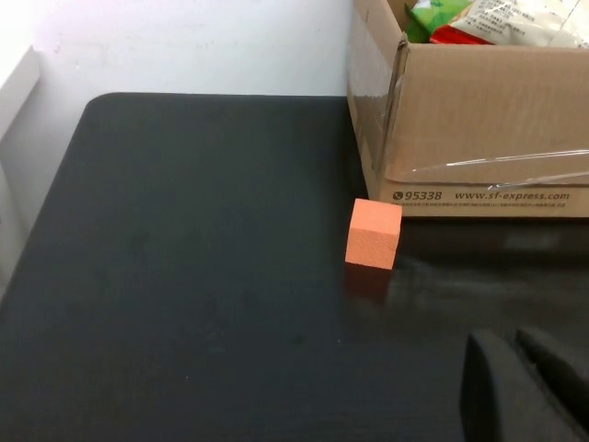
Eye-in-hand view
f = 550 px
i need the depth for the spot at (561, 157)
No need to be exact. About 0.43 m.
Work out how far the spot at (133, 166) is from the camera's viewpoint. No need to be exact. Depth: 0.52 m.
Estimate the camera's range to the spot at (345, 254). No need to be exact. Somewhere near 0.44 m.
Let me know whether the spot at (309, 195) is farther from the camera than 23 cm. yep
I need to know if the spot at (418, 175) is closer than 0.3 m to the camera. nope
